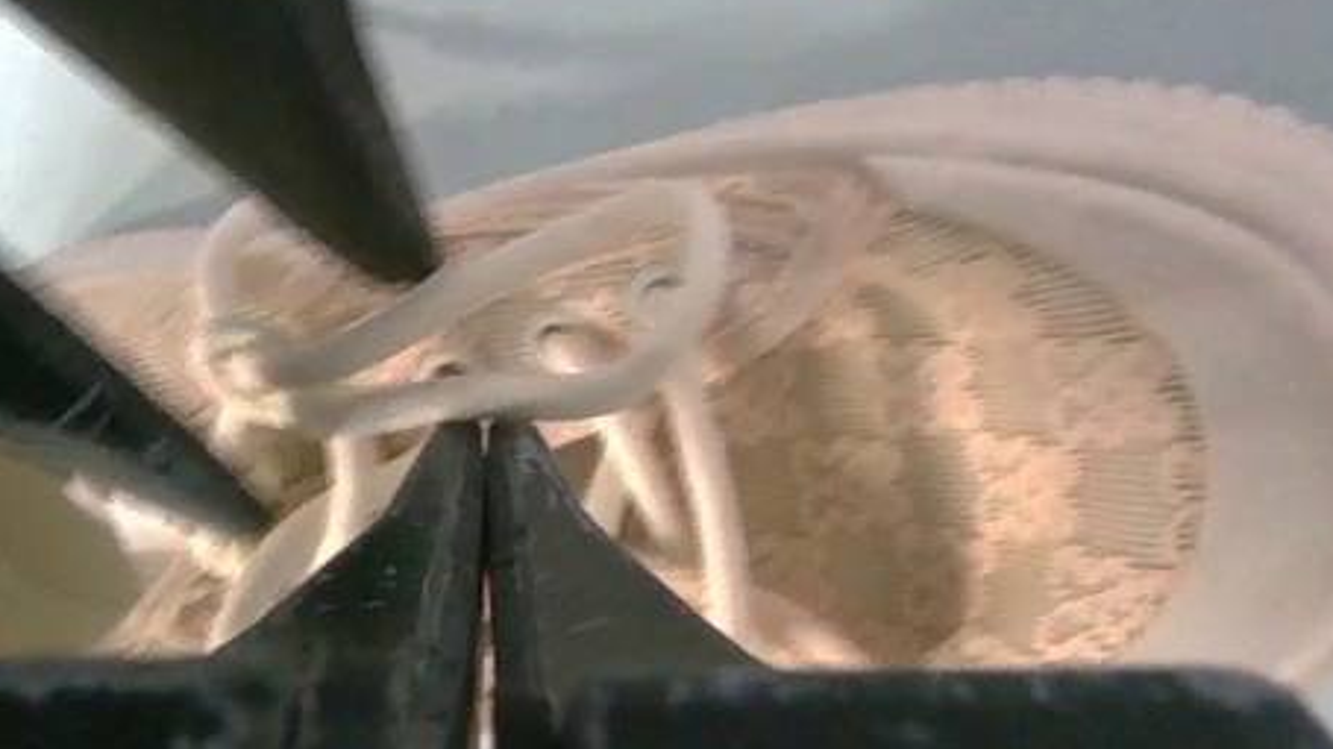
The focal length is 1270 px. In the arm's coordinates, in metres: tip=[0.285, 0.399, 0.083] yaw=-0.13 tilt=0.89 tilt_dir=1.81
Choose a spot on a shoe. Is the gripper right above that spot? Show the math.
Shoe: pixel (996, 362)
Spot straight below the gripper: (676, 363)
Offset right in the picture ≈ 0.054 m
Offset up in the picture ≈ 0.007 m
Picture right, in the arm's axes = (cos(yaw), sin(yaw)) = (cos(-0.13), sin(-0.13)) = (0.992, -0.130)
Picture up, in the arm's axes = (-sin(yaw), cos(yaw)) = (0.130, 0.992)
Move = offset right · picture right + offset up · picture up = 0.054 · (0.992, -0.130) + 0.007 · (0.130, 0.992) = (0.054, 0.000) m
Goal = tip + move = (0.285, 0.399) + (0.054, 0.000) = (0.339, 0.399) m
Distance to move = √(0.054² + 0.000²) = 0.054 m
Lined up (within 0.02 m)? 0.054 ≥ 0.02, so no
